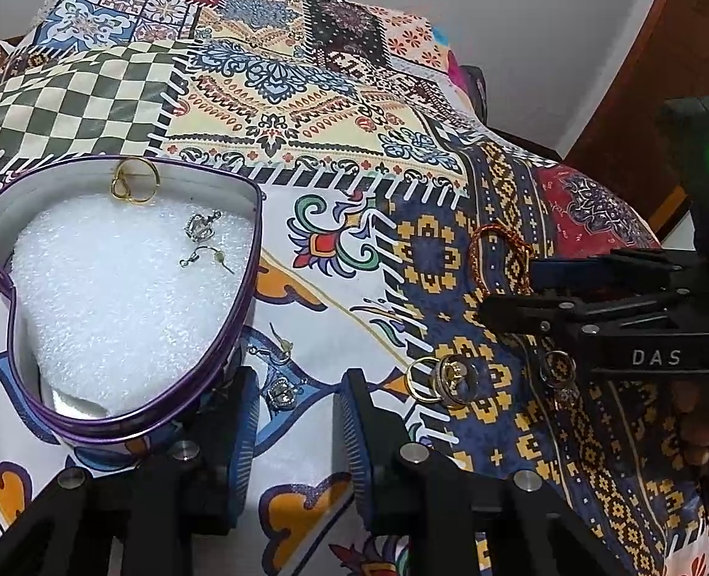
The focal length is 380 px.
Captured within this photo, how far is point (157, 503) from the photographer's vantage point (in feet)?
0.19

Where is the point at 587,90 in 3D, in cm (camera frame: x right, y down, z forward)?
(136.3, -108.5, 162.5)

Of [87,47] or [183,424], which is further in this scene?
[87,47]

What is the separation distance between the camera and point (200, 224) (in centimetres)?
12.0

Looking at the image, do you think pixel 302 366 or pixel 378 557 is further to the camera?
pixel 302 366

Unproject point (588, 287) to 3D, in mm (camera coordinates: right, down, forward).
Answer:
(140, 0, 193)

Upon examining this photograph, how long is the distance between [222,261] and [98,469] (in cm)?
7.4

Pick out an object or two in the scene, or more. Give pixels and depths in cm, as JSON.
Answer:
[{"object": "purple heart-shaped tin", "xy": [202, 382], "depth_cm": 8.4}]

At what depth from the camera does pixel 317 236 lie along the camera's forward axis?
173mm

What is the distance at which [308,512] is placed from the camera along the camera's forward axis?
9.8 cm

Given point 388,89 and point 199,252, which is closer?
point 199,252

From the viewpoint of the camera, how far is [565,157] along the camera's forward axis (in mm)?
1951

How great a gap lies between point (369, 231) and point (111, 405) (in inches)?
5.57

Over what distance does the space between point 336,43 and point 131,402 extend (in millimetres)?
592

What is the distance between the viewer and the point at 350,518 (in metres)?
0.10

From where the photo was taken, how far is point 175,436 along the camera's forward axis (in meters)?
0.08

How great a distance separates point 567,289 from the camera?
0.669ft

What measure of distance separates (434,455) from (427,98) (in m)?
0.58
